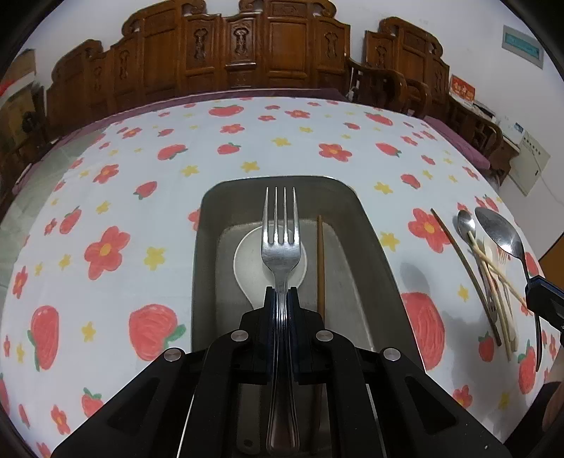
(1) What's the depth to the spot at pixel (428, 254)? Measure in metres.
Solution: 0.203 m
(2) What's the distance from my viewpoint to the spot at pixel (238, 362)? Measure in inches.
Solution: 2.7 in
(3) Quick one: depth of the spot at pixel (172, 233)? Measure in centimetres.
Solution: 20.1 cm
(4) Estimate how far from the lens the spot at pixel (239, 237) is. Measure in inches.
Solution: 7.8 in
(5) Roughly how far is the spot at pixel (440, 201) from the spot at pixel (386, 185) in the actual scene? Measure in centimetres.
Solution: 10.0 cm
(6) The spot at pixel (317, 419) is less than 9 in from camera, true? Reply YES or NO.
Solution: YES
